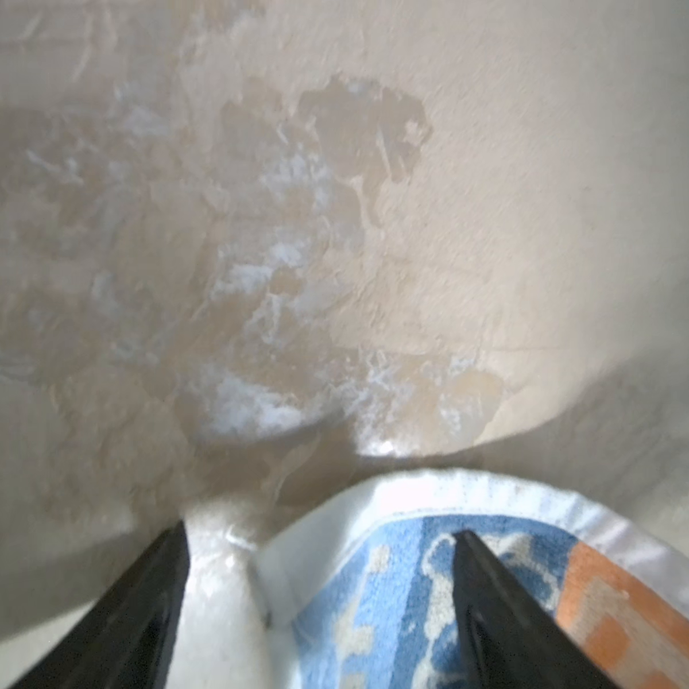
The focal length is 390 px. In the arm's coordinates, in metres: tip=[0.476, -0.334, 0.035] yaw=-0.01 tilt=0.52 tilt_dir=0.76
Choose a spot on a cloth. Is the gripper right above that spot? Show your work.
Cloth: at (353, 575)
Going straight down, the gripper lands at: (293, 518)
Offset right in the image ≈ 0.016 m
Offset up in the image ≈ -0.017 m
Image right, in the arm's axes = (cos(yaw), sin(yaw)) = (cos(-0.01), sin(-0.01)) = (1.000, -0.010)
Image up, in the arm's axes = (-sin(yaw), cos(yaw)) = (0.010, 1.000)
Move = offset right × image right + offset up × image up = 0.016 × (1.000, -0.010) + (-0.017) × (0.010, 1.000) = (0.016, -0.017) m
Target = tip + move = (0.476, -0.334) + (0.016, -0.017) = (0.492, -0.351) m
Length of the move = √(0.016² + (-0.017)²) = 0.023 m
Lined up (within 0.02 m)? 0.023 ≥ 0.02, so no
